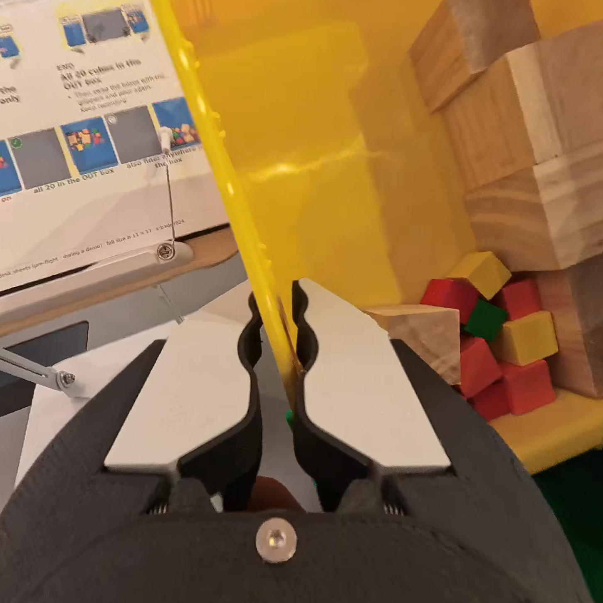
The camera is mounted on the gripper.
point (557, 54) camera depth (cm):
16
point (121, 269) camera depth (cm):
21
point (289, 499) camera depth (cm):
24
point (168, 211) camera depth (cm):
23
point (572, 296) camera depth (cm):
18
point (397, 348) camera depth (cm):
9
